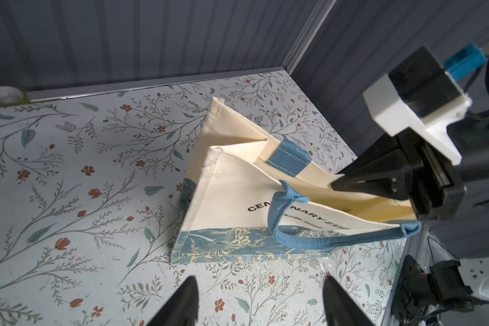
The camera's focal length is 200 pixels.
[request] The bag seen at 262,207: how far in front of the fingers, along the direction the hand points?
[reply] 10 cm
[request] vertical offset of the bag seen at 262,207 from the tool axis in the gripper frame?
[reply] down by 3 cm
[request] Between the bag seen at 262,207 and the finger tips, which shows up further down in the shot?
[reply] the finger tips
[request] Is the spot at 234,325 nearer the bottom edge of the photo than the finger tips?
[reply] yep
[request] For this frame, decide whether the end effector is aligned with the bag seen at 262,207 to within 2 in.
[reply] yep
